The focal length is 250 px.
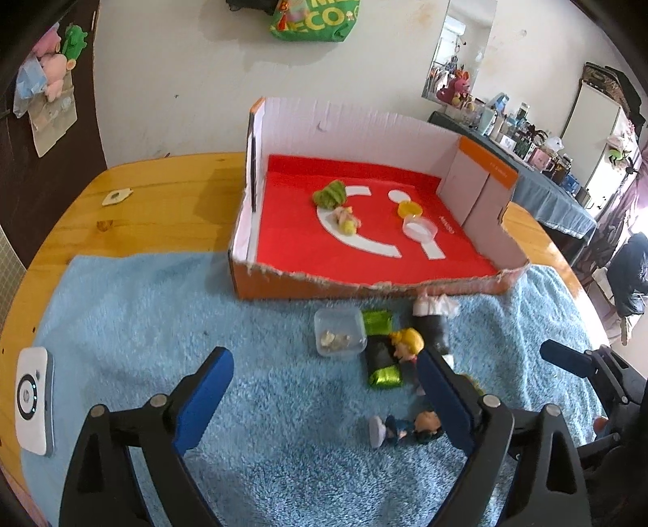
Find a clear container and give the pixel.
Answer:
(339,331)

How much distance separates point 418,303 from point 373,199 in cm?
16.9

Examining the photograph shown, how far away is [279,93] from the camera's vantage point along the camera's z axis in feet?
2.935

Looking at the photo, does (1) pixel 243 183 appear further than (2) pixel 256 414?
Yes

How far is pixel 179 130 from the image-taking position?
917 millimetres

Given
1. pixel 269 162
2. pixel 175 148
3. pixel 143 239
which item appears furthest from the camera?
pixel 175 148

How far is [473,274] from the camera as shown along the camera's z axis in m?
0.227

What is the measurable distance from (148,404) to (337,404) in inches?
4.40

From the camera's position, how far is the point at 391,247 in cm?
24.0

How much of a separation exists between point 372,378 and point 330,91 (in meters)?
1.221

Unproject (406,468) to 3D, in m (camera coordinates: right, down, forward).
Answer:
(0.051, 0.118, 0.119)

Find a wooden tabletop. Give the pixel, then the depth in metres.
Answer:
[142, 195], 0.258 metres

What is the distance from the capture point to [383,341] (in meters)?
0.167

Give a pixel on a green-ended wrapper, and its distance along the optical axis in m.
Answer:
(381, 349), 0.163 m

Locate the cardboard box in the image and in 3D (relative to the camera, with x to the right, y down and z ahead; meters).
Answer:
[365, 122], at (0.050, -0.202, 0.266)

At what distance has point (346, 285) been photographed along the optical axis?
5.96 inches

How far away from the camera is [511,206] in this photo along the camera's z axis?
1.426 feet

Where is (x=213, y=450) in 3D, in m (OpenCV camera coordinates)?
(-0.065, 0.099, 0.110)

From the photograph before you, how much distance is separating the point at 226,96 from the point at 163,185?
0.953 m

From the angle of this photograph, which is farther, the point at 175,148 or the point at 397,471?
the point at 175,148

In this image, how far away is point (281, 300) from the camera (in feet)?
0.599
